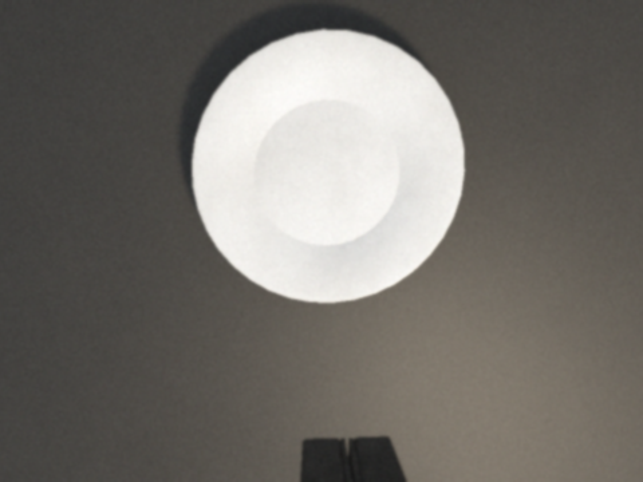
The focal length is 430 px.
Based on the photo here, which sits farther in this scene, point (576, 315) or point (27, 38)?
point (576, 315)

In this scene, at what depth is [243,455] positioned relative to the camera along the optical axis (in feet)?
1.106

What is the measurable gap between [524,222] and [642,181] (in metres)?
0.077

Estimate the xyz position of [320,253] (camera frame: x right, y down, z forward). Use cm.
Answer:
(-0.1, 0.8, 28.3)

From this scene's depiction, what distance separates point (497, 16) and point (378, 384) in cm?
25.5

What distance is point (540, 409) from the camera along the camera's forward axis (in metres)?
0.337

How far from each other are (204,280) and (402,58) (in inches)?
7.40

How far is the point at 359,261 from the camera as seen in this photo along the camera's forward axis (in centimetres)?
28.2

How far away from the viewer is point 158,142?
0.262 metres

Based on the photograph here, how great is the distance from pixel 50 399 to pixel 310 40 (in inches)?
12.45

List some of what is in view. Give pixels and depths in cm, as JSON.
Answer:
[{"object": "plate", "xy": [328, 166], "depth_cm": 26.9}]

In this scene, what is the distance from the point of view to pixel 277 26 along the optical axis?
247 millimetres

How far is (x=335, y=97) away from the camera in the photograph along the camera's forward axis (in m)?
0.256

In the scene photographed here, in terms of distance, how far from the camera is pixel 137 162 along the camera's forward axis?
0.265 m

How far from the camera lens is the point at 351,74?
247mm

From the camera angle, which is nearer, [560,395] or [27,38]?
[27,38]

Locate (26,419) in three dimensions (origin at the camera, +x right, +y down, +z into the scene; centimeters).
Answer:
(-23.0, 13.9, 31.7)

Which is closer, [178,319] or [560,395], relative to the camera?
[178,319]
